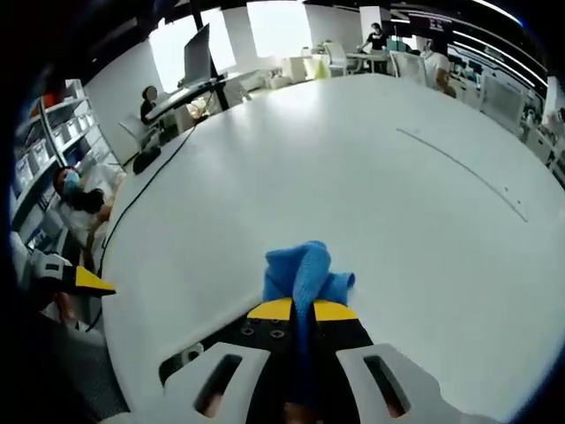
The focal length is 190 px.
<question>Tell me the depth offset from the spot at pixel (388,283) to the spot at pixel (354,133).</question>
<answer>approximately 14.3 cm</answer>
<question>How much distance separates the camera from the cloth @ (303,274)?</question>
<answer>approximately 11.1 cm</answer>
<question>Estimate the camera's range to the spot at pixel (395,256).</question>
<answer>approximately 14.0 cm</answer>
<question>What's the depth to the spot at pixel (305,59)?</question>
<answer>approximately 310.4 cm</answer>
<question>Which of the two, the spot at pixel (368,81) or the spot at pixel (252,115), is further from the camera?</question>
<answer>the spot at pixel (368,81)</answer>
